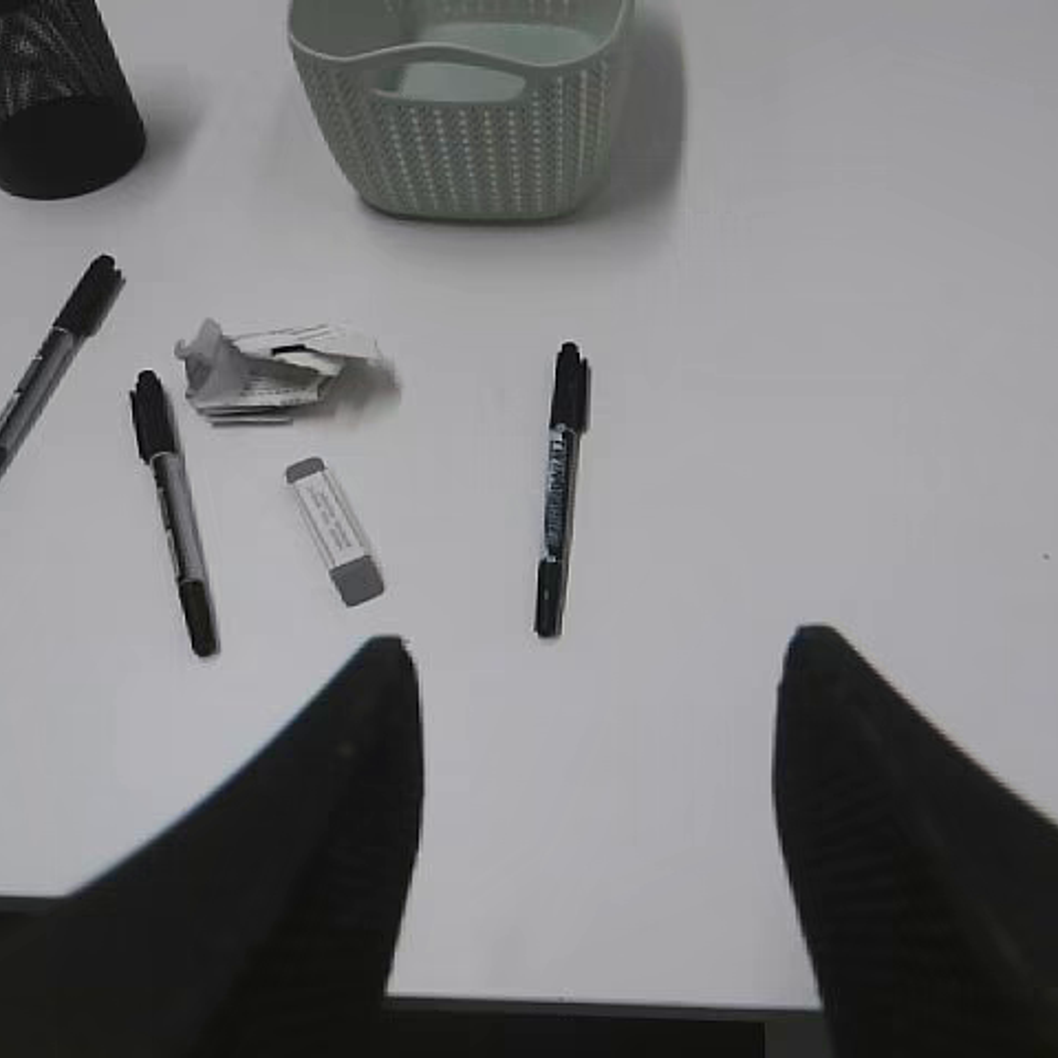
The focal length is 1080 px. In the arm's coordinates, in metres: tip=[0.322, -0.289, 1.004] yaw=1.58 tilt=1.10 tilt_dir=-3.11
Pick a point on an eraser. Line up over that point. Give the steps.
Eraser: at (338, 534)
Where the gripper would land: below the picture
Gap right in the picture ≈ -0.099 m
Gap up in the picture ≈ 0.178 m
Picture right, in the arm's axes = (cos(yaw), sin(yaw)) = (cos(1.58), sin(1.58)) = (-0.009, 1.000)
Picture up, in the arm's axes = (-sin(yaw), cos(yaw)) = (-1.000, -0.009)
Move = gap right × picture right + gap up × picture up = -0.099 × (-0.009, 1.000) + 0.178 × (-1.000, -0.009) = (-0.177, -0.101) m
Goal = tip + move = (0.322, -0.289) + (-0.177, -0.101) = (0.145, -0.390) m
Distance to move = √((-0.177)² + (-0.101)²) = 0.204 m
Already lined up (within 0.02 m)? 0.204 ≥ 0.02, so no
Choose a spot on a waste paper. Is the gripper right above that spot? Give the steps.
Waste paper: at (278, 373)
Where the gripper would land: below the picture
Gap right in the picture ≈ -0.136 m
Gap up in the picture ≈ 0.259 m
Picture right, in the arm's axes = (cos(yaw), sin(yaw)) = (cos(1.58), sin(1.58)) = (-0.009, 1.000)
Picture up, in the arm's axes = (-sin(yaw), cos(yaw)) = (-1.000, -0.009)
Move = gap right × picture right + gap up × picture up = -0.136 × (-0.009, 1.000) + 0.259 × (-1.000, -0.009) = (-0.258, -0.138) m
Goal = tip + move = (0.322, -0.289) + (-0.258, -0.138) = (0.064, -0.427) m
Distance to move = √((-0.258)² + (-0.138)²) = 0.293 m
Lined up (within 0.02 m)? 0.293 ≥ 0.02, so no
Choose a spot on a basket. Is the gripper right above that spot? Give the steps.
Basket: at (461, 111)
Where the gripper would land: below the picture
Gap right in the picture ≈ -0.060 m
Gap up in the picture ≈ 0.353 m
Picture right, in the arm's axes = (cos(yaw), sin(yaw)) = (cos(1.58), sin(1.58)) = (-0.009, 1.000)
Picture up, in the arm's axes = (-sin(yaw), cos(yaw)) = (-1.000, -0.009)
Move = gap right × picture right + gap up × picture up = -0.060 × (-0.009, 1.000) + 0.353 × (-1.000, -0.009) = (-0.352, -0.063) m
Goal = tip + move = (0.322, -0.289) + (-0.352, -0.063) = (-0.030, -0.352) m
Distance to move = √((-0.352)² + (-0.063)²) = 0.358 m
Lined up (within 0.02 m)? 0.358 ≥ 0.02, so no
